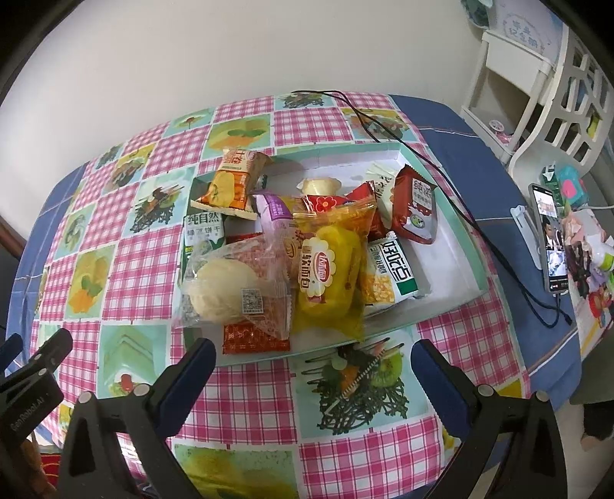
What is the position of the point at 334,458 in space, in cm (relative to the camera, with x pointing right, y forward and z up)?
(1.9, 14.8, -15.4)

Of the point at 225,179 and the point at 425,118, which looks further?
the point at 425,118

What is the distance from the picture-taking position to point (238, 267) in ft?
0.587

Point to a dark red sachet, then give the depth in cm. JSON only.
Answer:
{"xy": [416, 207], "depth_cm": 21.9}

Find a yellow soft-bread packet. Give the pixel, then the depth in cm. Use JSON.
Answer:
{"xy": [328, 276], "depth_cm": 16.3}

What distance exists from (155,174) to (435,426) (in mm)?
512

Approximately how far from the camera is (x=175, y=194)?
0.960ft

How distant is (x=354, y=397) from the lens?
6.97 inches

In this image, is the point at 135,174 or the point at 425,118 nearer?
the point at 135,174

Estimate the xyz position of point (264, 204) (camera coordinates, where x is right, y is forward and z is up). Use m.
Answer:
(-0.044, 0.212, 0.062)

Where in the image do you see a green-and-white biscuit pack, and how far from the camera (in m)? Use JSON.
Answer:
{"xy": [203, 230], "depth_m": 0.212}

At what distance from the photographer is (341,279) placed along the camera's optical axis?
170 mm

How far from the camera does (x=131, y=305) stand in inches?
8.65

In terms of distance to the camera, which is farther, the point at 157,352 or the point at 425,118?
the point at 425,118

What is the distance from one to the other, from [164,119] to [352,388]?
0.632 meters

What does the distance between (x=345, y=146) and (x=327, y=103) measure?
194 mm

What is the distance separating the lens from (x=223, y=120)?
368mm

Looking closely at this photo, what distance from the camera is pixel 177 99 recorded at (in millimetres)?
363

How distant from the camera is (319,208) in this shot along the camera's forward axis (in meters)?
0.210

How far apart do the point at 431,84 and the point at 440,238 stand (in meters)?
0.475

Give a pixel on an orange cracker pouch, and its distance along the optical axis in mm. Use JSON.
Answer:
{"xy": [234, 180], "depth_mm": 209}
